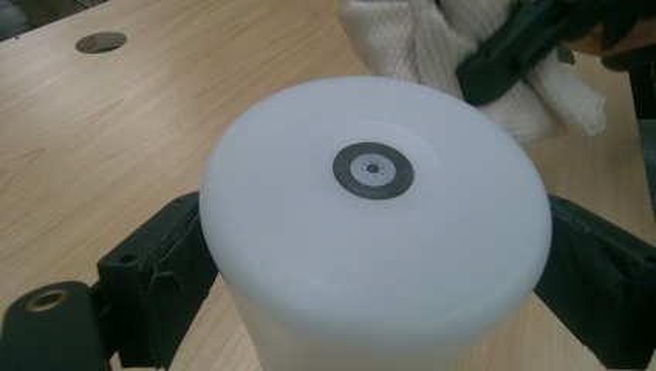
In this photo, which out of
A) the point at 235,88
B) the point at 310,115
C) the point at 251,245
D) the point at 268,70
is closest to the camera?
the point at 251,245

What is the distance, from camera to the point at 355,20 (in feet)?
0.443

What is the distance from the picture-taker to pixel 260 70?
0.330 metres

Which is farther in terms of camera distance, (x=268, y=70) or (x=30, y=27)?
(x=30, y=27)

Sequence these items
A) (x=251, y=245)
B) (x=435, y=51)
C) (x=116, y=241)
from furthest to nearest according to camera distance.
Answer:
(x=116, y=241)
(x=435, y=51)
(x=251, y=245)

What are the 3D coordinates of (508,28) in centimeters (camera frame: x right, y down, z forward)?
(6.5, -5.7, 12.0)

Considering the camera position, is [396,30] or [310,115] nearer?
[310,115]

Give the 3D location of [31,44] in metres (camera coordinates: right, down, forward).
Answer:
(-0.310, -0.148, 0.349)

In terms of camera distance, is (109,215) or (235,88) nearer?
(109,215)

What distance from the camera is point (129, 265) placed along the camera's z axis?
0.061 m

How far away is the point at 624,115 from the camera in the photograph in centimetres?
30.2

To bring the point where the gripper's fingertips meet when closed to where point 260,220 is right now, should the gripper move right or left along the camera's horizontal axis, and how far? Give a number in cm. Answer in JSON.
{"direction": "left", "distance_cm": 2.2}

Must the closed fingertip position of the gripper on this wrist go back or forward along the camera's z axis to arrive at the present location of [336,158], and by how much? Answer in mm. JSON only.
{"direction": "back", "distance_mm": 43}

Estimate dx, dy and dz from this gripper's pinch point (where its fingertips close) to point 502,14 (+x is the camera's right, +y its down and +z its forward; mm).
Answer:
(53, -69, 7)

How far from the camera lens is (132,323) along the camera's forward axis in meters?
0.064

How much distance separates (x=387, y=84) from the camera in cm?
8.8

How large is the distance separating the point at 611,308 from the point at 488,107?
92mm

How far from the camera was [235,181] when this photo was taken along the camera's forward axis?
66 millimetres

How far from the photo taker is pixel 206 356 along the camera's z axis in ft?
0.528

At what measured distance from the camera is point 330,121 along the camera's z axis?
79 mm

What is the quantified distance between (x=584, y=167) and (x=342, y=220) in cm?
27.6

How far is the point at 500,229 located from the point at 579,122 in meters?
0.102

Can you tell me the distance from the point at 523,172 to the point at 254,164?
2.23 inches

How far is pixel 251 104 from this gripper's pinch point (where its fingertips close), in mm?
211

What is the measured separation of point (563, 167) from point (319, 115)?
0.829 ft

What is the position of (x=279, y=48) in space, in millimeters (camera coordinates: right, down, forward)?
(-53, -147, 359)

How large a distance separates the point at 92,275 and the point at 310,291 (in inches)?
7.43
